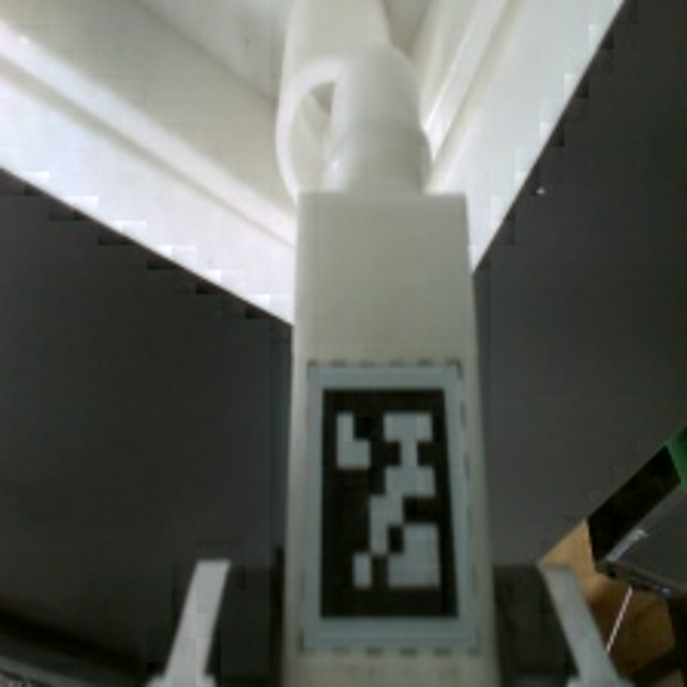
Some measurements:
Q1. depth of the point at (624, 345)
I need it in centimetres. Number only.
A1. 21.3

Q2. depth of the point at (265, 121)
I need it in centimetres. Number only.
A2. 15.0

Q3. depth of the point at (599, 479)
I need it in centimetres. Number only.
A3. 26.3

Q4. depth of the point at (409, 639)
I need it in centimetres. Number only.
A4. 6.9

Q5. depth of the point at (243, 430)
I need it in centimetres. Number only.
A5. 25.0

